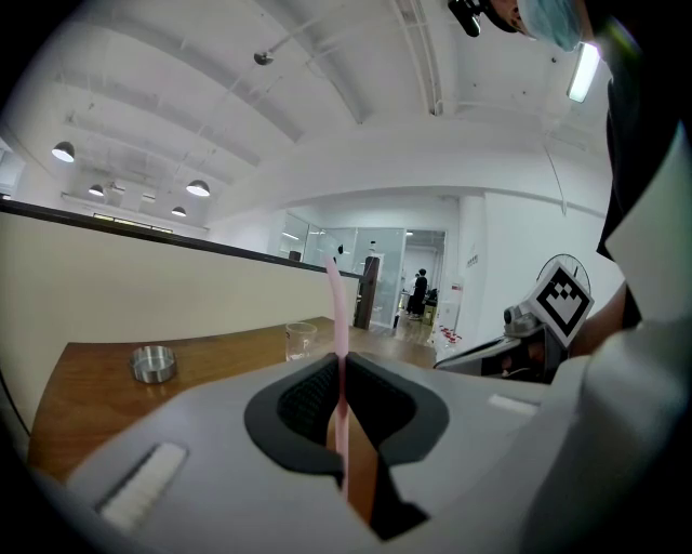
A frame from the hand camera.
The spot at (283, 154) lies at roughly 3.12 m from the camera.
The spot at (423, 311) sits 4.40 m from the camera.
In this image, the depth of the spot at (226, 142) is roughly 2.51 m.
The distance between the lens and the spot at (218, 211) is 4.43 m.
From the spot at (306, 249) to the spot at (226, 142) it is 3.33 m.
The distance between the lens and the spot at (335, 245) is 4.54 m.
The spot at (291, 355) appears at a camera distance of 0.37 m.
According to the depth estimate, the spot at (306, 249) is 4.52 m from the camera.
